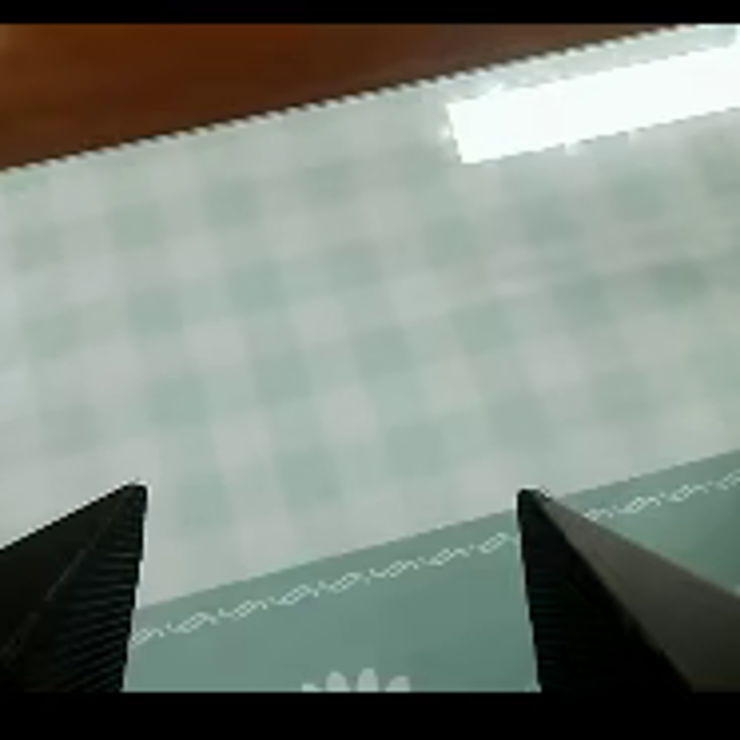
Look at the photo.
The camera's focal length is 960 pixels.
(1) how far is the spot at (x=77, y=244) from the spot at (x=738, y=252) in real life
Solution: That's roughly 19.9 inches.
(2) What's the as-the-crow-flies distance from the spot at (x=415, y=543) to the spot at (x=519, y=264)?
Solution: It's about 9.0 inches.
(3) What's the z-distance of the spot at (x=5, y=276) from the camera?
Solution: Around 28.2 inches.
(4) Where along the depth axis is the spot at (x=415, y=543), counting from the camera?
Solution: The spot at (x=415, y=543) sits about 25.3 inches away.
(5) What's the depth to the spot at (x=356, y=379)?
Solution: Somewhere near 27.1 inches.
